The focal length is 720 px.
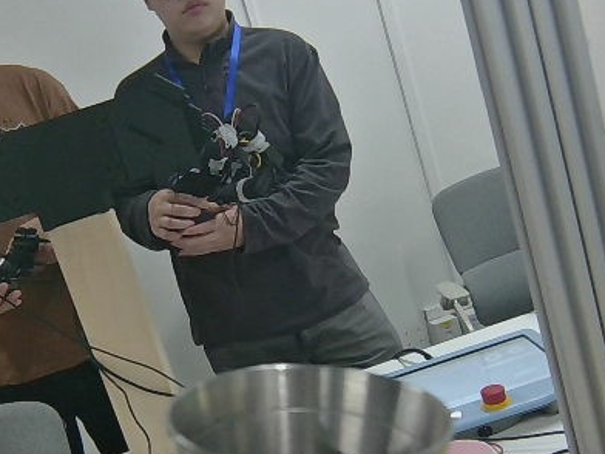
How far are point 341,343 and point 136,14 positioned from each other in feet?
4.53

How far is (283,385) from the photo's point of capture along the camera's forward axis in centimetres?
19.8

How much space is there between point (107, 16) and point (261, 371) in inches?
89.75

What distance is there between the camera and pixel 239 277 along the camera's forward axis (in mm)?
1401

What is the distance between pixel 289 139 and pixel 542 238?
97.9 cm

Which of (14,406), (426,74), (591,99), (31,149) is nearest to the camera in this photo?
(591,99)

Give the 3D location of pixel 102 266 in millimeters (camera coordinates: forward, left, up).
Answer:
(1049, 298, -58)

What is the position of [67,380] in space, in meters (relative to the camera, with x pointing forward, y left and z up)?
(1.474, 0.499, -0.326)

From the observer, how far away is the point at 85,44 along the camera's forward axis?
7.468 ft

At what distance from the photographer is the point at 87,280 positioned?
1.04 meters

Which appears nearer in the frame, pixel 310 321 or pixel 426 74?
pixel 310 321

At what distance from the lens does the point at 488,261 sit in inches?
84.18

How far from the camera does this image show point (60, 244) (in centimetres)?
103.6

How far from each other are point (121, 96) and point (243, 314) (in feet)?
1.78

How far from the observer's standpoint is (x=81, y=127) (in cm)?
102.3

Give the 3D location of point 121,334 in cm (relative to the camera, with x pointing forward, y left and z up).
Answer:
(106.0, 27.4, -16.2)

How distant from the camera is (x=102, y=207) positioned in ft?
3.43

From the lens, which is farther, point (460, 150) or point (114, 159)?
point (460, 150)

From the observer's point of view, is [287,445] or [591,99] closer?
[287,445]

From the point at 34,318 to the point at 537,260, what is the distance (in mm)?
1189

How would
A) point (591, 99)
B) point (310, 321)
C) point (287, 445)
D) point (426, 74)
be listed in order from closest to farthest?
point (287, 445), point (591, 99), point (310, 321), point (426, 74)

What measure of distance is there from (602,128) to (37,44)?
82.77 inches

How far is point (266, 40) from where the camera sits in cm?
146.4
